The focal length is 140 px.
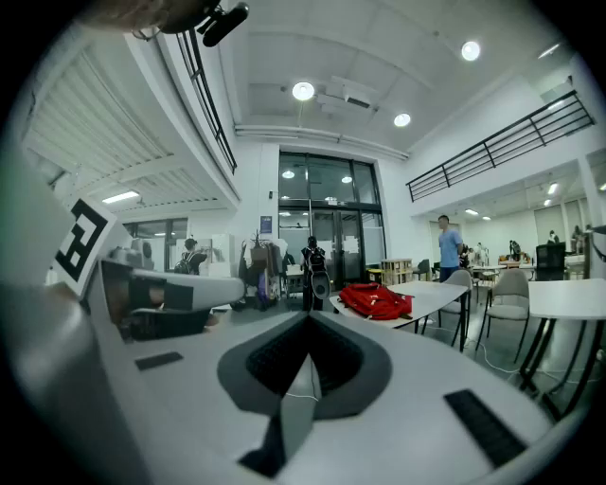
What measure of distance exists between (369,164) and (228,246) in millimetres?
5349

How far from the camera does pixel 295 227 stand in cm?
389.7

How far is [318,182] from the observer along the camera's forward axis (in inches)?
165.21

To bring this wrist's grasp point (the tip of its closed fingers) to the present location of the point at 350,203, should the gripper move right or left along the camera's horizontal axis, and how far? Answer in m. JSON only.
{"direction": "right", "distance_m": 1.332}

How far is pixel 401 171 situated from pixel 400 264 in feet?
12.62

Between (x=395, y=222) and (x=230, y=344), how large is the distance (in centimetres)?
500.8

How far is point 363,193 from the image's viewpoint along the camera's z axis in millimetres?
4495

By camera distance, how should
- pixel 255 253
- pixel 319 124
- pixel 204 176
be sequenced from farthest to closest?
pixel 319 124
pixel 255 253
pixel 204 176

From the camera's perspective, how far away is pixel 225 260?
9.354 feet

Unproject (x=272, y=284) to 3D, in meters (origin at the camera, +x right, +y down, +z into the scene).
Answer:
(-0.778, 0.938, 2.993)

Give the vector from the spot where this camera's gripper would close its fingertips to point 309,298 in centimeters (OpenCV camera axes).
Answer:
(2.7, 92.1, 222.7)

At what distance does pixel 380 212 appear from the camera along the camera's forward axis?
4.51m

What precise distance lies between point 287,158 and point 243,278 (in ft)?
12.07

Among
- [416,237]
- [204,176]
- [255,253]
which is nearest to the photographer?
[204,176]

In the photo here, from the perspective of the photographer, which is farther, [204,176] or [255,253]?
[255,253]

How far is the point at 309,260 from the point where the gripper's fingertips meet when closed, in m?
2.23

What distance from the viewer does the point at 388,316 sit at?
0.65m

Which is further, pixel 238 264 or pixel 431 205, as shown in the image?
pixel 431 205

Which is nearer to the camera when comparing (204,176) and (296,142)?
(204,176)

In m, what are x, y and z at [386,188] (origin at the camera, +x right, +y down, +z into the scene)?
(2.615, -1.751, 4.251)

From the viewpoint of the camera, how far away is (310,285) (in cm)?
233.0

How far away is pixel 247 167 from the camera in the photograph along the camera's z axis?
137.74 inches

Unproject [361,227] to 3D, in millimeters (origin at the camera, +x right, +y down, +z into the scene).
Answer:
(1651, -429, 4273)

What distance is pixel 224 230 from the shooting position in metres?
3.21

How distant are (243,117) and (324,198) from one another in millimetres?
3374

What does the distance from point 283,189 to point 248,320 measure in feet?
11.01

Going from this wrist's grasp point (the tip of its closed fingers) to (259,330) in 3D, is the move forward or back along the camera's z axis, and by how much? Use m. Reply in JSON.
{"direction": "back", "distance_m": 0.038}
